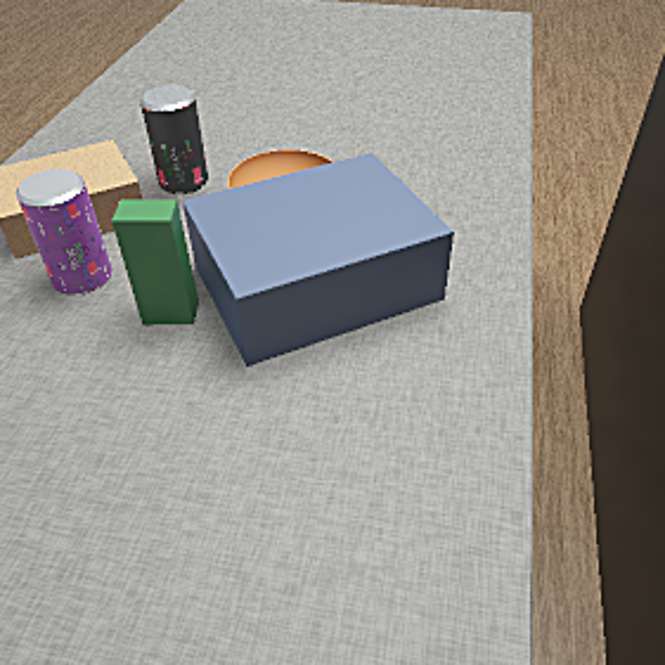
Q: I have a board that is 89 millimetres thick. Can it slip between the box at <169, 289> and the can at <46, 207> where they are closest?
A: No
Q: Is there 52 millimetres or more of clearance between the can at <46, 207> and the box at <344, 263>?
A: Yes
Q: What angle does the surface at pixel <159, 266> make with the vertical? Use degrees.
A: About 0°
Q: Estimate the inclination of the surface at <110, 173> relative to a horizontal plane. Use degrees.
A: About 1°
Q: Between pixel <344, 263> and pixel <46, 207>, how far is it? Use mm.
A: About 296 millimetres
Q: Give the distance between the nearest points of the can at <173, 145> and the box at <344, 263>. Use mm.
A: About 149 millimetres
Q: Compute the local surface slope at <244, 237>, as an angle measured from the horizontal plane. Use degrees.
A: About 0°
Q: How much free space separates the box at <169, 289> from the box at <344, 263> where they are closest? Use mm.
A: About 14 millimetres
